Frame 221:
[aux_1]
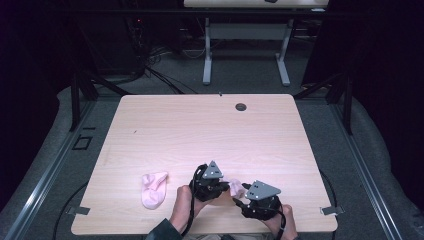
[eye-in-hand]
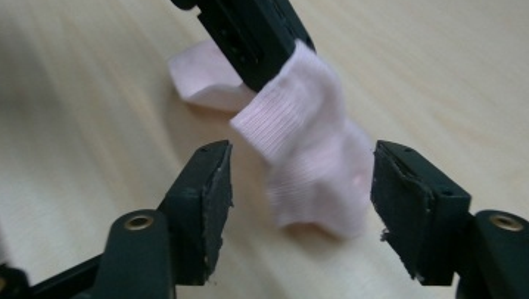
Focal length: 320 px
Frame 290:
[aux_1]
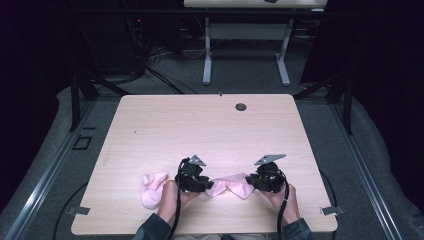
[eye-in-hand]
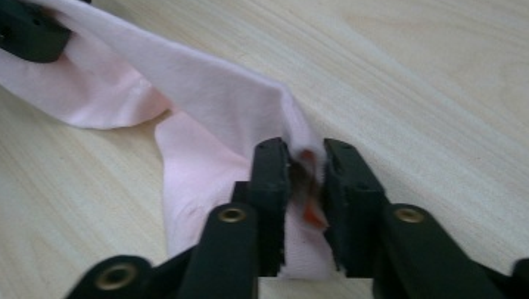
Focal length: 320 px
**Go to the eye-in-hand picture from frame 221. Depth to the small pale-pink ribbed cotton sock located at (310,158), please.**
It's about 12.5 cm away.

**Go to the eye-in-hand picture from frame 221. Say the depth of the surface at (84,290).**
The camera is 6.3 cm from the surface at (84,290).

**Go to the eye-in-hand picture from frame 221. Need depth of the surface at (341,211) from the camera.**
That's 14.5 cm.

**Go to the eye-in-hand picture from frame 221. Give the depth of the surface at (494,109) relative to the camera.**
Close to 23.2 cm.

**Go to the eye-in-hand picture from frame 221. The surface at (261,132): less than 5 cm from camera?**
No.

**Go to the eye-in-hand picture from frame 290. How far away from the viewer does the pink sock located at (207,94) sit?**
Approximately 12.4 cm.

